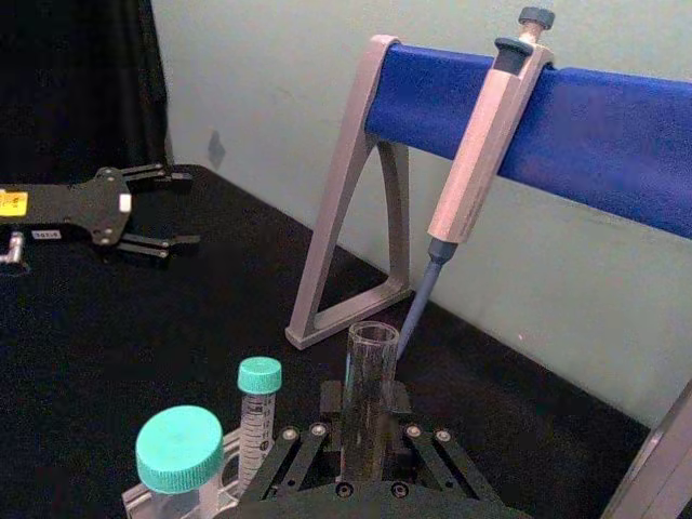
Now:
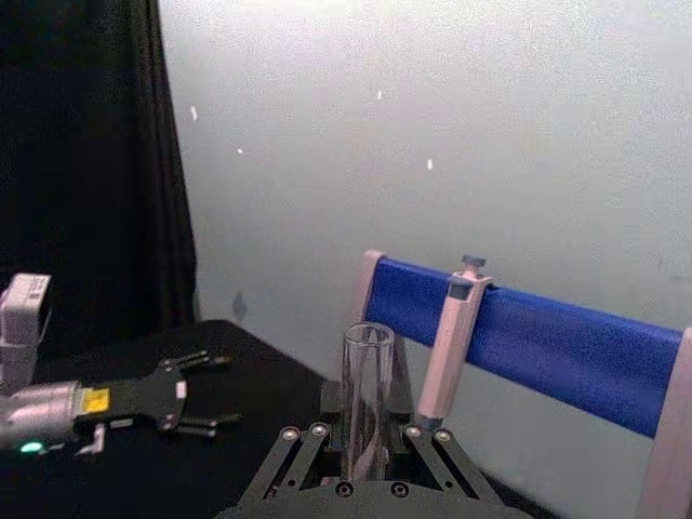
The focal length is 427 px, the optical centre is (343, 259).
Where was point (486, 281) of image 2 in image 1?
[547, 53]
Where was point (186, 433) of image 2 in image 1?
[129, 251]
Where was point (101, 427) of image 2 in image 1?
[18, 236]
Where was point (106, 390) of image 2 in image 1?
[24, 194]
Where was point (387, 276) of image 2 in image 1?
[400, 68]
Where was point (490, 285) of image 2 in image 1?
[550, 64]
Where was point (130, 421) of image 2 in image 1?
[57, 232]
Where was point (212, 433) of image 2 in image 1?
[163, 254]
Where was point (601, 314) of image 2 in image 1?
out of view
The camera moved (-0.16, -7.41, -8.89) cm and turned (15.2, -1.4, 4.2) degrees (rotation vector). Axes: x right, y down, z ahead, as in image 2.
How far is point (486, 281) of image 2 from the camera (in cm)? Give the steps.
Match in image 1: (547, 53)
Lens distortion: small
With the camera's turn undone = (547, 53) rotated by (-15.2, 1.4, -4.2) degrees = (531, 165)
Shift in y = 165 − 281 = -116 px
Pixels from centre = 165 − 259 = -94 px
Depth = (focal length × move down − pixels from centre × move ahead) / shift = (427 × (-7.41) − (-94) × (-8.89)) / (-116) = (-3164.07 − 835.66) / (-116) = -3999.73 / (-116) = 34.5 cm
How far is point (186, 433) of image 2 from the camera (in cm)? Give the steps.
Match in image 1: (129, 251)
Lens distortion: small
With the camera's turn undone = (129, 251) rotated by (-15.2, 1.4, -4.2) degrees = (139, 382)
Shift in y = 382 − 433 = -51 px
Pixels from centre = 382 − 259 = 123 px
Depth = (focal length × move down − pixels from centre × move ahead) / shift = (427 × (-7.41) − 123 × (-8.89)) / (-51) = (-3164.07 − (-1093.47)) / (-51) = -2070.6 / (-51) = 40.6 cm
